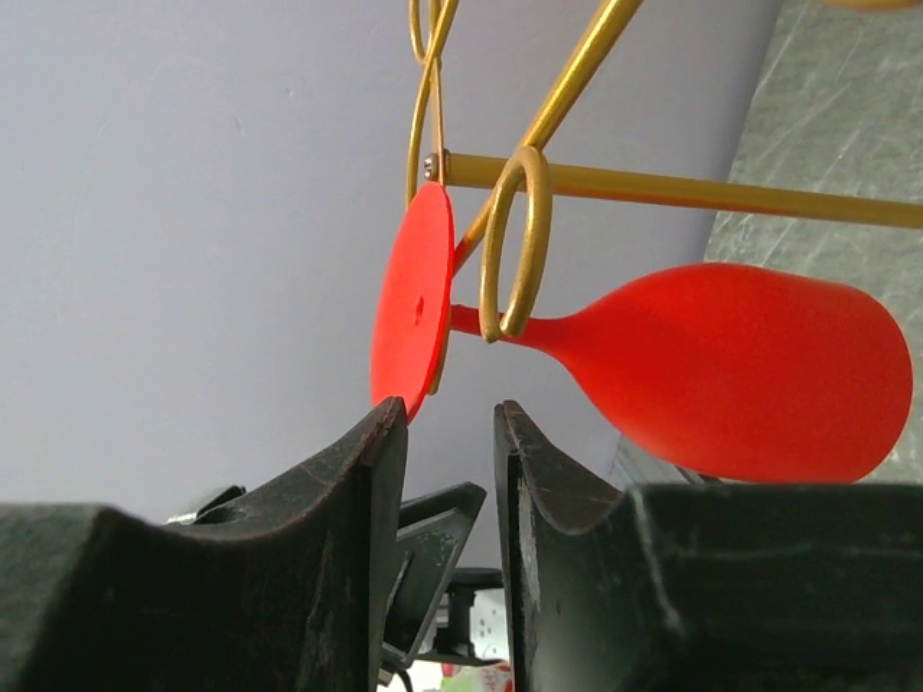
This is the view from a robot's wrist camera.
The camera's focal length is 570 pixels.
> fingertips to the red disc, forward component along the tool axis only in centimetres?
2.1
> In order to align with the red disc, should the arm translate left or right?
left
